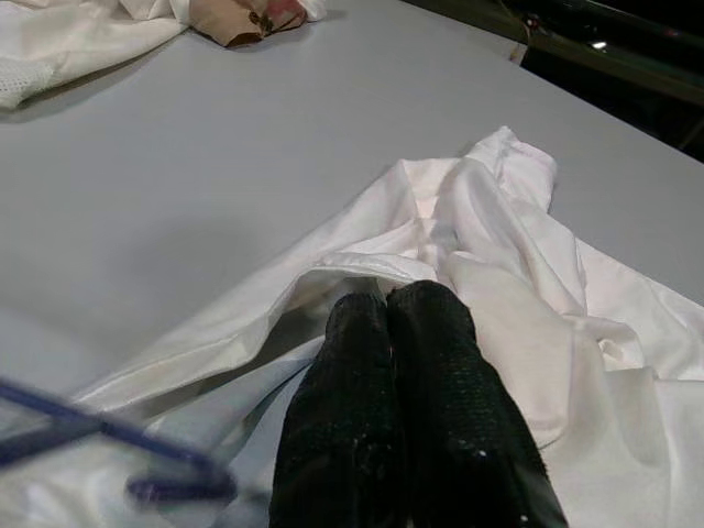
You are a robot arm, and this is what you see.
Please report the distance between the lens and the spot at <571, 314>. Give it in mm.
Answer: 220mm
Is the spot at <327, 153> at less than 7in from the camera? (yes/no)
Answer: no
